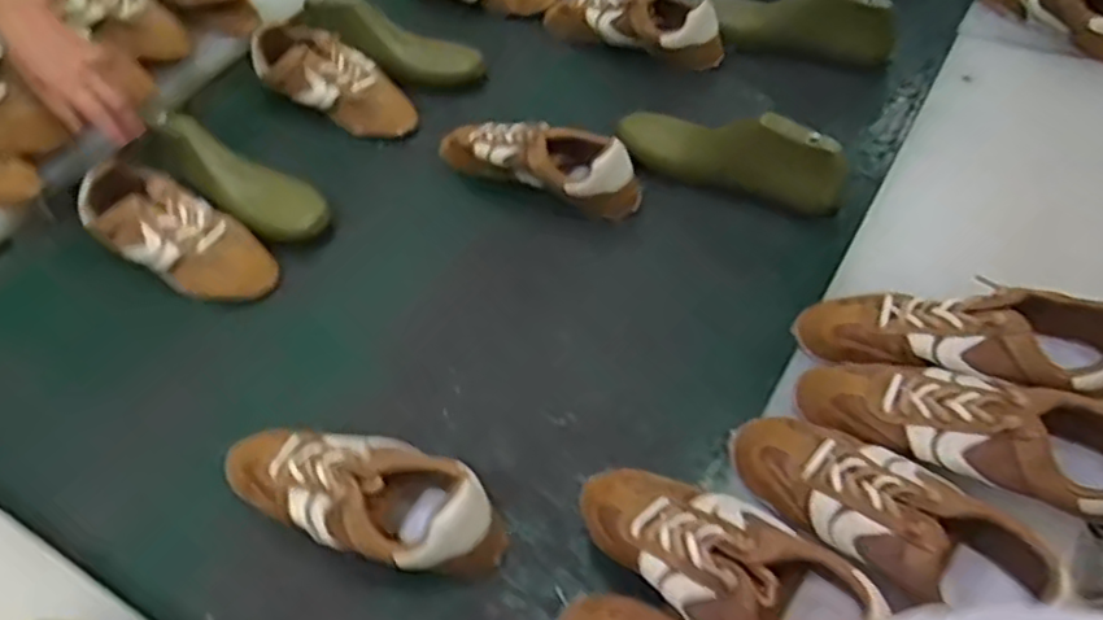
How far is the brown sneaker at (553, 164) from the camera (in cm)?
92.3
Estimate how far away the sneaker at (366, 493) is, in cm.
69.0
